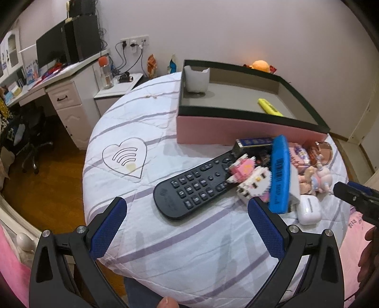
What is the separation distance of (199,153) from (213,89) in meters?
0.202

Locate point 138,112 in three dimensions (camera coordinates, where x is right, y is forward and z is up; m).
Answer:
(-0.084, 0.243, 0.077)

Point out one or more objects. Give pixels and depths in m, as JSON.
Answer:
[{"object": "remote", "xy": [196, 186], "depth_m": 0.146}, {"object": "round table", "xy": [147, 123], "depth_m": 0.225}, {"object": "pink box", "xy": [237, 133], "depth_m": 0.186}]

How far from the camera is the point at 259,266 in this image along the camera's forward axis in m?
0.101

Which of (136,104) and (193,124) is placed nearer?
(193,124)

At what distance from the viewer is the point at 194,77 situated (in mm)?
258

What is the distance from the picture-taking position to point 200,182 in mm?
150

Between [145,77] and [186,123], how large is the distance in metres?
1.140

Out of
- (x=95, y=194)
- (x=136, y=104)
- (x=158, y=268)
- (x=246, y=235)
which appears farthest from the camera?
(x=136, y=104)

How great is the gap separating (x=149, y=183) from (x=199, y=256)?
0.309 feet

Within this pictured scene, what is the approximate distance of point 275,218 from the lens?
7.3 cm

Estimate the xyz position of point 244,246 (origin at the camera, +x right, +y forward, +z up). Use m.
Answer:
(0.059, 0.116, -0.090)

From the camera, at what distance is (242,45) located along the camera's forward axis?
0.861 m

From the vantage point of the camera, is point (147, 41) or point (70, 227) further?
point (147, 41)

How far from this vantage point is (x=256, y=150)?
173mm

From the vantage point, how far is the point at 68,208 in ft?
2.519

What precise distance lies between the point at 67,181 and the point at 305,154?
1.392 m

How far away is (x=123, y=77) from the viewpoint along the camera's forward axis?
3.109 ft
